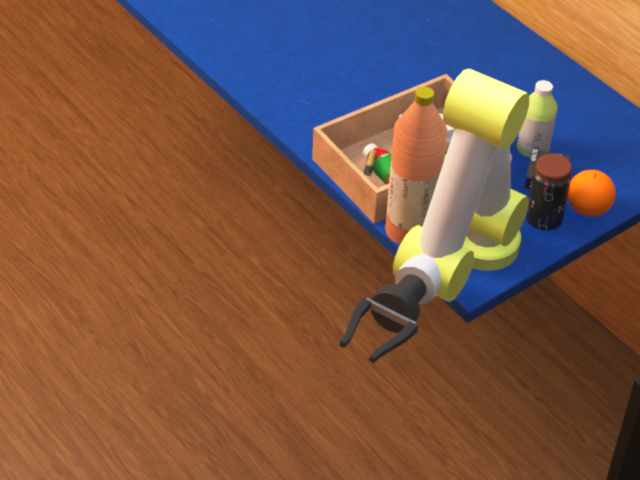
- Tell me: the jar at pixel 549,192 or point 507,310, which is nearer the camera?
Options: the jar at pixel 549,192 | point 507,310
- the jar at pixel 549,192
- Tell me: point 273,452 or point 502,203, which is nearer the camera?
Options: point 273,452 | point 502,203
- point 502,203
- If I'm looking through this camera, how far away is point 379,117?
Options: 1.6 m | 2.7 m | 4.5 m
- 2.7 m
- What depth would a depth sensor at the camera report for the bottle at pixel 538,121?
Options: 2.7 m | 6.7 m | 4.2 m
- 2.7 m
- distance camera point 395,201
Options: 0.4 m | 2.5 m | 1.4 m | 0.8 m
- 2.5 m
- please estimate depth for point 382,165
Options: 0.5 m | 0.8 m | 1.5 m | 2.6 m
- 2.6 m
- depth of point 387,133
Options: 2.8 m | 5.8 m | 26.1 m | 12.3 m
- 2.8 m
